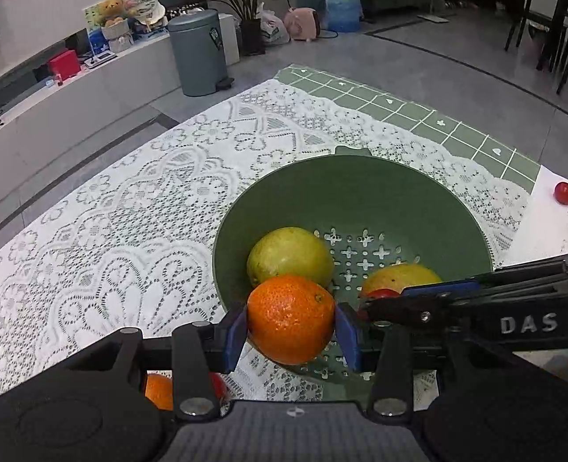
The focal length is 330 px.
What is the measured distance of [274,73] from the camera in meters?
1.639

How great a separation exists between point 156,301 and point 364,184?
0.739ft

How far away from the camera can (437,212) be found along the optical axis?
26.1cm

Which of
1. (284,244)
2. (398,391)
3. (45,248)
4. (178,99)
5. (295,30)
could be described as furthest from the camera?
(295,30)

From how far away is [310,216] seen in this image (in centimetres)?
31.3

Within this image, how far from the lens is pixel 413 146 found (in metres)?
0.424

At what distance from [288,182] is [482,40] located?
9.861ft

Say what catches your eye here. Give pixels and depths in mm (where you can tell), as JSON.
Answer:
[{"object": "white lace cloth", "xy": [117, 224]}, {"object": "green colander", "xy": [382, 184], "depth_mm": 289}]

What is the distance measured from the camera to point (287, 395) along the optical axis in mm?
233

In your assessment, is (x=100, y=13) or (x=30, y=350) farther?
(x=100, y=13)

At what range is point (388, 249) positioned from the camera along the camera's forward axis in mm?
311

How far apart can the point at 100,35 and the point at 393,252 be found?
5.897 feet

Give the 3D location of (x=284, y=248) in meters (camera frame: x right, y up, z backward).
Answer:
(0.000, -0.013, -0.247)

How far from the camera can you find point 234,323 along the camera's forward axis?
12.2 cm

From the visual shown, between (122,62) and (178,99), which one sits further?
(178,99)

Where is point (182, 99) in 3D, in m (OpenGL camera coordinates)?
(-0.521, 0.668, -1.534)

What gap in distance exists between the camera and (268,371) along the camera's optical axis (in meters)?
0.247

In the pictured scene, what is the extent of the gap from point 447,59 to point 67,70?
7.321 ft
